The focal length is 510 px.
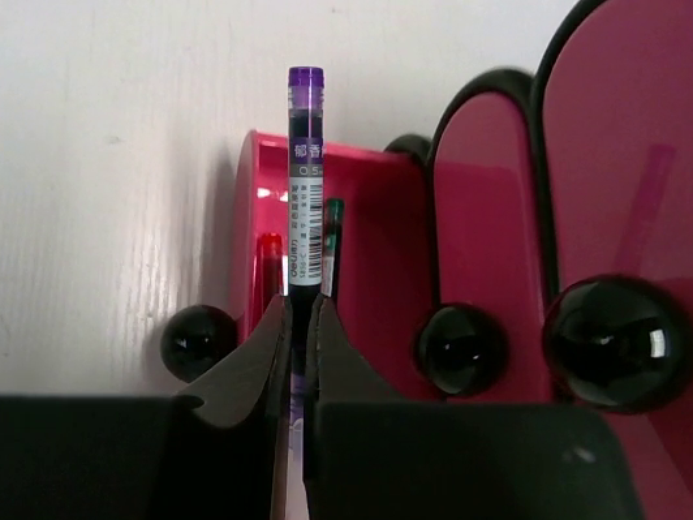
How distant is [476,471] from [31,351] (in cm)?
21.1

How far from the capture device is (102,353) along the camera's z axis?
0.20m

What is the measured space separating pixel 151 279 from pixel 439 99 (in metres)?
0.20

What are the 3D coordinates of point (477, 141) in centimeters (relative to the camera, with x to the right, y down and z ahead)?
(4.7, -4.3, 18.6)

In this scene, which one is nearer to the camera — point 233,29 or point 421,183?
point 421,183

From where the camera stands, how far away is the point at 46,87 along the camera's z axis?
0.21 m

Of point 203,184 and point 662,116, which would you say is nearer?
point 662,116

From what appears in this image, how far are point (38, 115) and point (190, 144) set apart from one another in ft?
0.21

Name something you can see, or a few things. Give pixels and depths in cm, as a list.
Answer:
- open drawer (252, 206): 19.1 cm
- purple cap (306, 80): 13.0 cm
- green pen (332, 239): 24.0 cm
- red pen (268, 261): 19.7 cm

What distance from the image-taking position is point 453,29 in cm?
32.1

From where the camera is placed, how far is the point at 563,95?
150 millimetres

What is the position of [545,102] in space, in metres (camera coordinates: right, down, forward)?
(0.060, -0.048, 0.156)

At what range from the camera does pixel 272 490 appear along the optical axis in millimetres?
91

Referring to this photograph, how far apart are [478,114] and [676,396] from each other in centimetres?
11.4

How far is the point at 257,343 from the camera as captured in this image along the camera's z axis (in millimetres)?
106

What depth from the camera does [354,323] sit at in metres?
0.24

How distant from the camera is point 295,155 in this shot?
13.4 cm

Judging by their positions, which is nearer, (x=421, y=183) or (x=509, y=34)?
(x=421, y=183)
